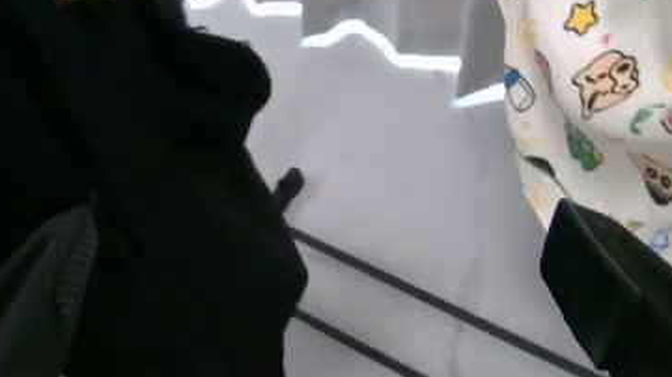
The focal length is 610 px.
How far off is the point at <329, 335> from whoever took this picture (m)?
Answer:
1.057
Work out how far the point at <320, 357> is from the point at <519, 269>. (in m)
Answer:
0.396
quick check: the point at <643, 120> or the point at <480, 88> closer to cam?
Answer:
point at <643, 120>
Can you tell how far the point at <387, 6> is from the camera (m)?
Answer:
1.360
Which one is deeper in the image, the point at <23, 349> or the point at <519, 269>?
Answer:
point at <519, 269>
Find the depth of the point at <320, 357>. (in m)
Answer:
1.039
